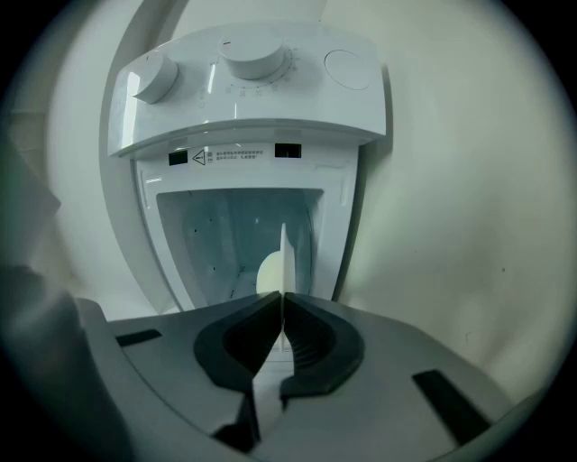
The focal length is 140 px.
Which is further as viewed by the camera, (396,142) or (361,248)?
(361,248)

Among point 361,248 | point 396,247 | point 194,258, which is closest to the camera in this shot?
point 396,247

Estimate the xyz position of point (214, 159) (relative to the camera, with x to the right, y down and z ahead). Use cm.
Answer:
(-6.5, -6.0, 10.3)

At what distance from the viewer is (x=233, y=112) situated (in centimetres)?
6.7

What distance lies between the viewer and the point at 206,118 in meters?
0.065

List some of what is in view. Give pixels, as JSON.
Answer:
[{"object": "plate", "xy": [284, 256]}, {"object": "food", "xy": [266, 272]}]

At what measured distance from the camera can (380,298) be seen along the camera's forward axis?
0.109 m

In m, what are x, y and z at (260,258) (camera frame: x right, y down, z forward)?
(-0.094, 0.104, 0.446)

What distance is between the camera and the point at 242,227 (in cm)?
39.7

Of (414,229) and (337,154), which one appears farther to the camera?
(337,154)

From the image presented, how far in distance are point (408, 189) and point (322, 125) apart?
0.081 m

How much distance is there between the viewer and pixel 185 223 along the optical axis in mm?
165

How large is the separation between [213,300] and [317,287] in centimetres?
21.4

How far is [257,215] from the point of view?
0.387 meters

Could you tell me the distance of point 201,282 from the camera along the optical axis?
0.656 ft

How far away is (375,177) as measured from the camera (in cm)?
11.8

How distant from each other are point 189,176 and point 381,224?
0.187m

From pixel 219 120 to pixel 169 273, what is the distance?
0.191 m
